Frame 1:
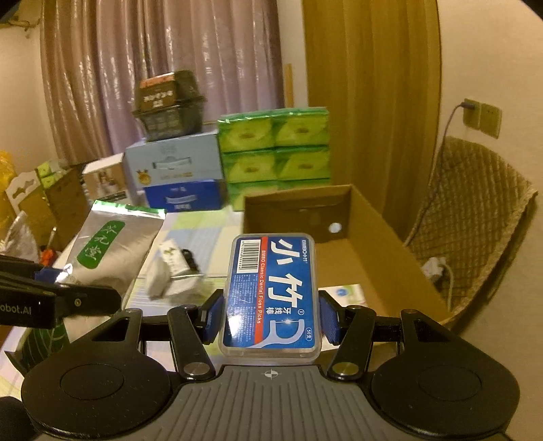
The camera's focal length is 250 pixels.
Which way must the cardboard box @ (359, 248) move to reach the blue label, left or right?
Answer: Left
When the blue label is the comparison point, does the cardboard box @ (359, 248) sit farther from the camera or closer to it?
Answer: Farther
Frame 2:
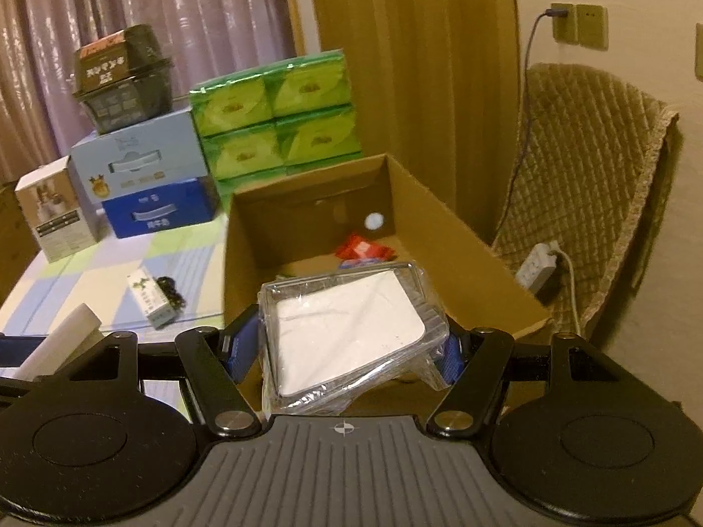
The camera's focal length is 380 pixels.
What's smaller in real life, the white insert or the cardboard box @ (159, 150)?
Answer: The white insert
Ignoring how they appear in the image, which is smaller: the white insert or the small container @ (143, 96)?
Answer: The white insert
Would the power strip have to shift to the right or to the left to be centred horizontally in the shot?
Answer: Left
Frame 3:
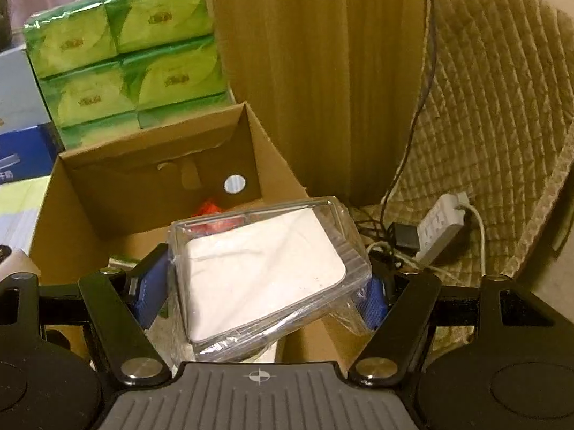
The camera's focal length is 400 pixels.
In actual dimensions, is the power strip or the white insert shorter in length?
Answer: The white insert
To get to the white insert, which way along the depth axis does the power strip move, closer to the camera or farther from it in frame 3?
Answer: Closer
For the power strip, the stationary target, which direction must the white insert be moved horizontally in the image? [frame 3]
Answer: Right
